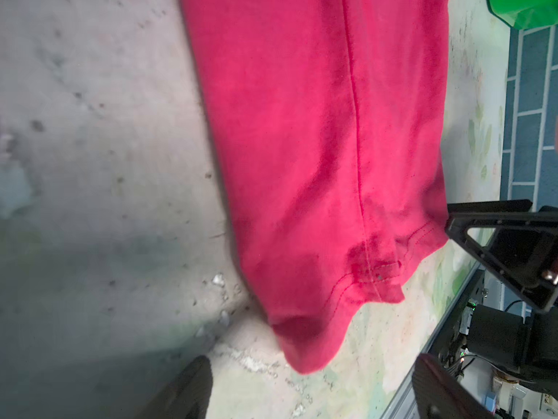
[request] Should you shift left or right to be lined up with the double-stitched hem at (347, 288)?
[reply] Right.
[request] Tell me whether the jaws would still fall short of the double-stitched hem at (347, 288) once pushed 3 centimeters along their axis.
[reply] Yes.
